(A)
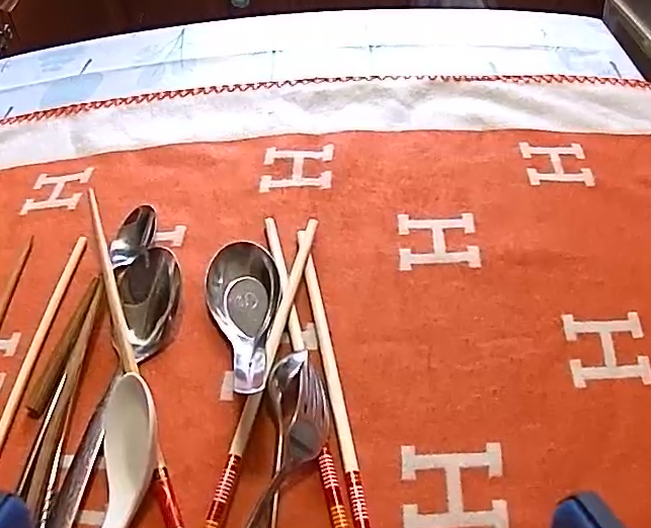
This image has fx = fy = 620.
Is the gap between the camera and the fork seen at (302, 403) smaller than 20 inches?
yep
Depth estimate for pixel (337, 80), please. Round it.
19 inches
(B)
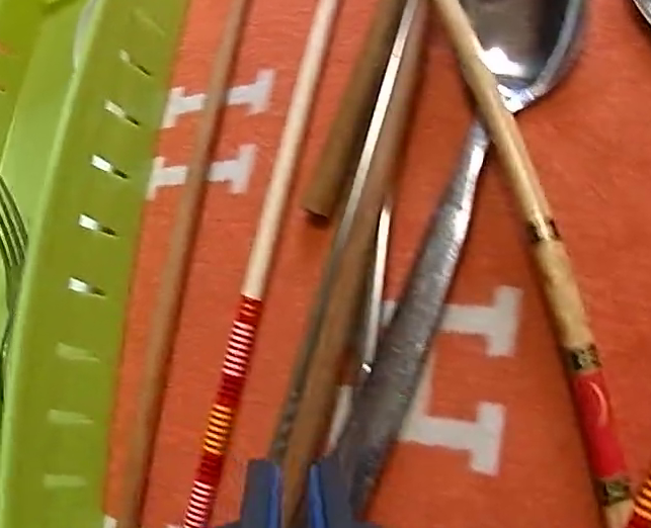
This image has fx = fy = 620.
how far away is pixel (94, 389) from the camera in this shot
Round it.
7 inches
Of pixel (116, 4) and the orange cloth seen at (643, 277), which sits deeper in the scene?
pixel (116, 4)
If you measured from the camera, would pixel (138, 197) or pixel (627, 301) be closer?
pixel (627, 301)
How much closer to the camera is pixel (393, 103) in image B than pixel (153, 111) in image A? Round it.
12 inches
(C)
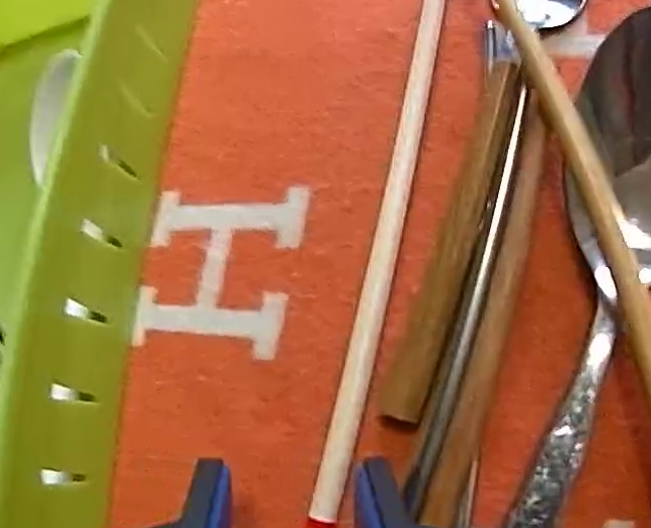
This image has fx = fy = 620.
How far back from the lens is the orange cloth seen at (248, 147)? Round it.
7 inches
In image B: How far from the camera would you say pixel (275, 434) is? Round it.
6 inches
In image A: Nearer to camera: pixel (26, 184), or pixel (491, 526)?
pixel (491, 526)
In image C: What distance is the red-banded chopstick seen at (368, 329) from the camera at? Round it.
5 inches
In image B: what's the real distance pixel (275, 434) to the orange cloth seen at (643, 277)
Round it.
4 inches
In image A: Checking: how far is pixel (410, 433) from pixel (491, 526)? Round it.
2 inches
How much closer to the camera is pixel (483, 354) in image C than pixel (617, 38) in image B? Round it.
1 inch
